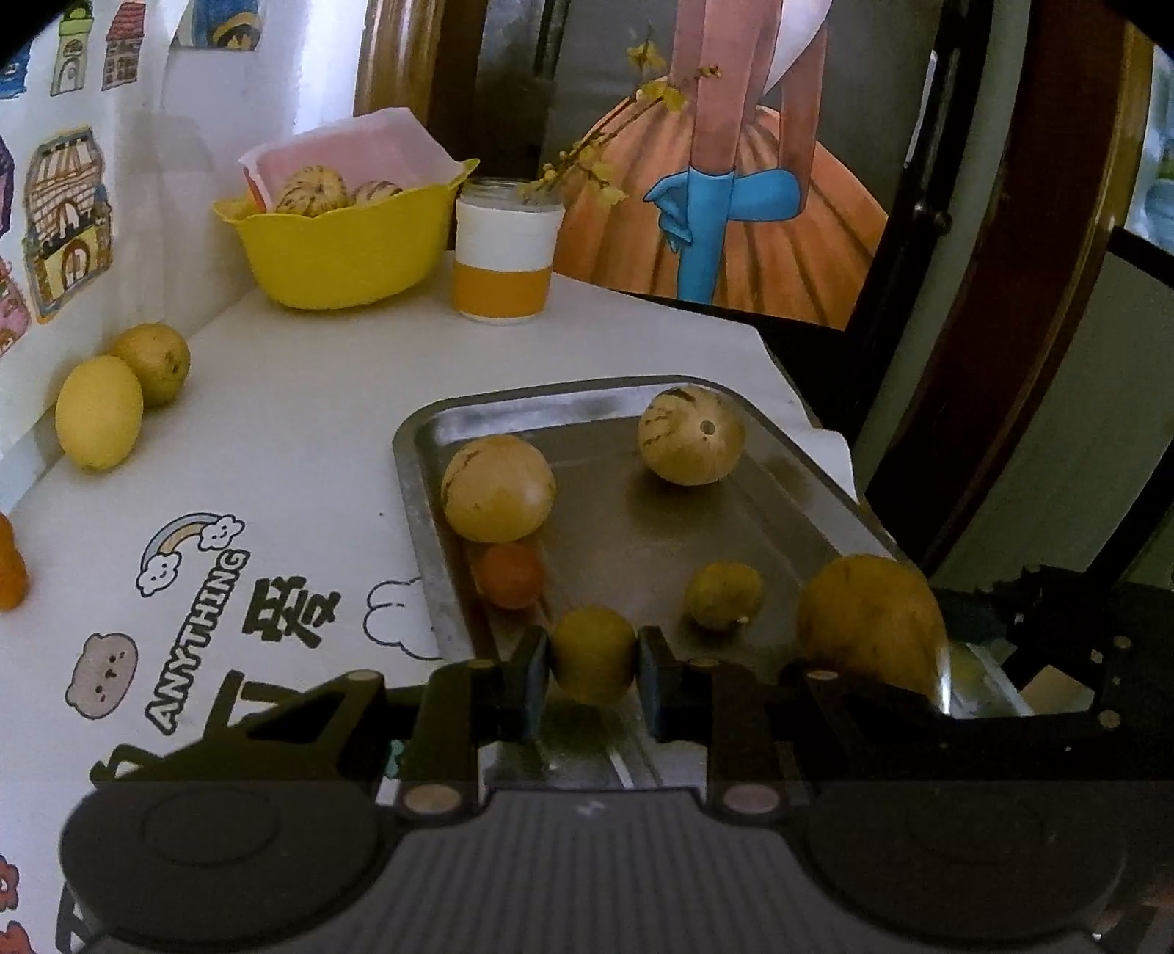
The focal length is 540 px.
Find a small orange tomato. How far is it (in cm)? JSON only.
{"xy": [508, 574], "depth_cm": 19.3}
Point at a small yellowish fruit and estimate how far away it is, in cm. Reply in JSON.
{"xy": [723, 596], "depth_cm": 19.3}
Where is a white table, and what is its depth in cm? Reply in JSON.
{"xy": [293, 441], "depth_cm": 25.4}
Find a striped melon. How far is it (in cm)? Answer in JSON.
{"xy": [497, 489], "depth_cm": 20.8}
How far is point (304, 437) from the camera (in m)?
0.259
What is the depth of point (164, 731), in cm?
12.7
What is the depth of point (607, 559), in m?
0.228
